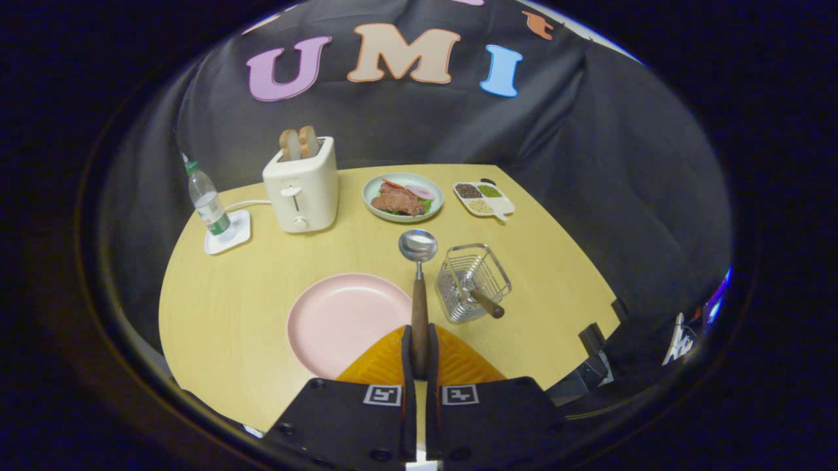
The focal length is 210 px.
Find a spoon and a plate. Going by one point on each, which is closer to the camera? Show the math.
Spoon: at (417, 243), depth ~ 24.8 cm
Plate: at (406, 178), depth ~ 58.7 cm
Compare the depths: 24.8 < 58.7
Closer to the camera: spoon
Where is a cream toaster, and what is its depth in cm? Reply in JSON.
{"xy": [301, 180], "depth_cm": 31.4}
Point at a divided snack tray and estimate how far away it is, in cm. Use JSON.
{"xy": [484, 205], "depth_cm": 57.4}
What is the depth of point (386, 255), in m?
0.412
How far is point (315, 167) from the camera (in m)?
0.312
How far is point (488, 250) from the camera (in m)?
0.324
